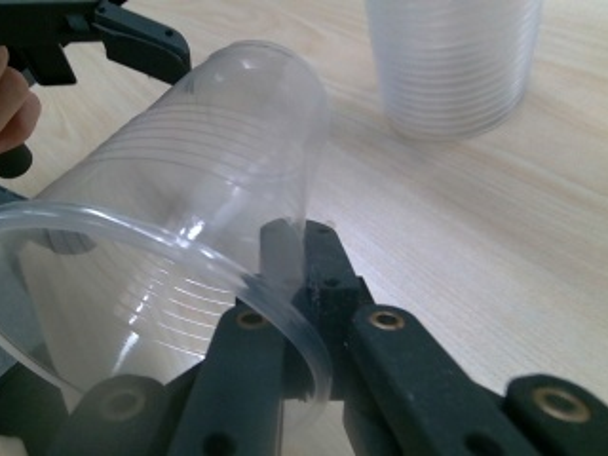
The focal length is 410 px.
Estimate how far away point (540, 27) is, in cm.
22.3
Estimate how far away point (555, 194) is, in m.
0.169
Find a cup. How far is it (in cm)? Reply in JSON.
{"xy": [453, 46], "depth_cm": 16.5}
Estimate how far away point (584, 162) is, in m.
0.173
